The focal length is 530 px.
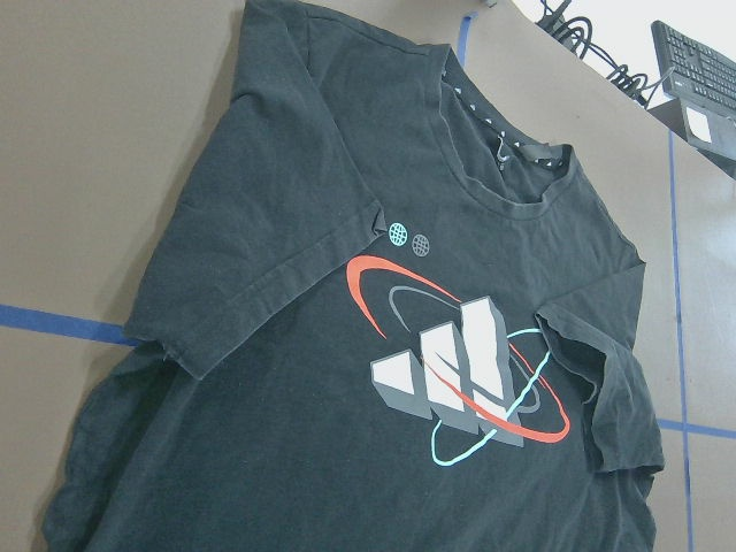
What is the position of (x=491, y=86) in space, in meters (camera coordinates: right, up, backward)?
(0.119, 0.186, -0.518)

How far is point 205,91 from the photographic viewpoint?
34.1 cm

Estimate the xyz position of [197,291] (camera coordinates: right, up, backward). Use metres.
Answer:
(-0.095, -0.007, -0.297)

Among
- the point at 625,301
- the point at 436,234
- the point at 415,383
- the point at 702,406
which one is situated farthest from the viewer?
the point at 702,406

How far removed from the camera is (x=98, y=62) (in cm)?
30.1

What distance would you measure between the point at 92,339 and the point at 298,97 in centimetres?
20.0

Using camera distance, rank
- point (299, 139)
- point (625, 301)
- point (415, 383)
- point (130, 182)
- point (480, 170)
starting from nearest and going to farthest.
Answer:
point (130, 182) < point (299, 139) < point (415, 383) < point (480, 170) < point (625, 301)

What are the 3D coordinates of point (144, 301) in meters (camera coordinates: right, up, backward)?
(-0.117, -0.012, -0.280)

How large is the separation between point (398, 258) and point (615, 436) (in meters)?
0.279

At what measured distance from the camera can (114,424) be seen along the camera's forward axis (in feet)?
0.907

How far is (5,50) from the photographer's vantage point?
27.4 cm

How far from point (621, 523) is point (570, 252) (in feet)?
0.860

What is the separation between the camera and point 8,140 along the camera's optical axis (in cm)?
26.9

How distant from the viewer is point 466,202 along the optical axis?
0.457 m

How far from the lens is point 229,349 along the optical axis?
293 mm

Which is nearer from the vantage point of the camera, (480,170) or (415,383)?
(415,383)

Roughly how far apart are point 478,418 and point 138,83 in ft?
1.111

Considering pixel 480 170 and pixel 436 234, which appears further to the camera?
pixel 480 170

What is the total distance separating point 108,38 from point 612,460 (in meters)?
0.519

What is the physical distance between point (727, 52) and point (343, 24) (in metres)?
1.241

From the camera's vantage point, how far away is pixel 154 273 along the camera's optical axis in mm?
289

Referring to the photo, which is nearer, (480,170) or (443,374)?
(443,374)

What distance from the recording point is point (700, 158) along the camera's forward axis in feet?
2.579
